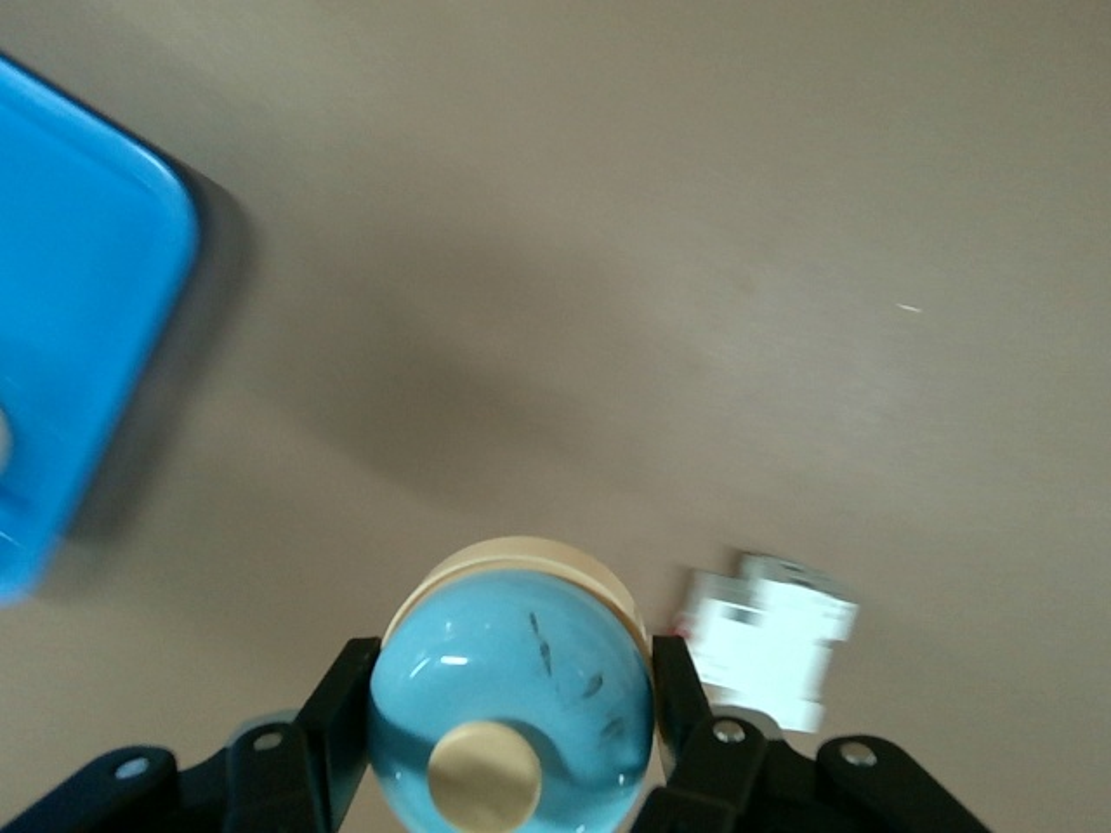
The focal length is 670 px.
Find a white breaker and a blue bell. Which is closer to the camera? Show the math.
White breaker: pixel (764, 636), depth ≈ 32.7 cm
Blue bell: pixel (514, 686), depth ≈ 12.1 cm
Compare the depths: 12.1 < 32.7
Closer to the camera: blue bell
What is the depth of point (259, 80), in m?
0.329
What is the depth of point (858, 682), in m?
0.364
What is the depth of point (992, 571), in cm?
34.9
